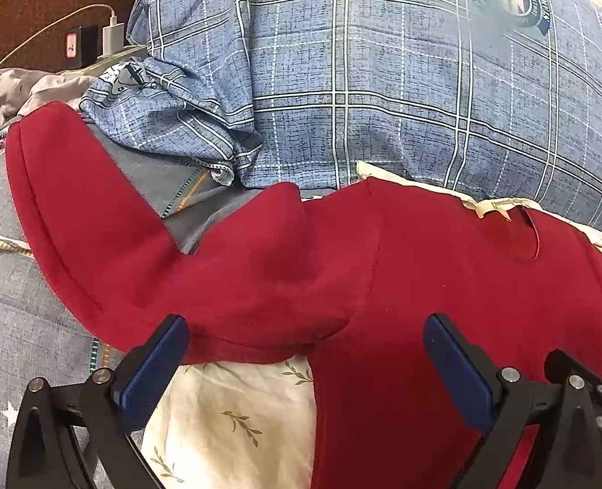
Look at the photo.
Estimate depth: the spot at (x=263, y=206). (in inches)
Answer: 7.4 in
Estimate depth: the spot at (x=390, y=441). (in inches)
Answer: 4.2 in
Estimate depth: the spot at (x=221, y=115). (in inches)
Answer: 10.9 in
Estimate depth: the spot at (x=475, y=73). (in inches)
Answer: 9.1 in
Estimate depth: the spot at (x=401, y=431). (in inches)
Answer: 4.4 in
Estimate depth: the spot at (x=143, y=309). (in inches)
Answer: 5.6 in
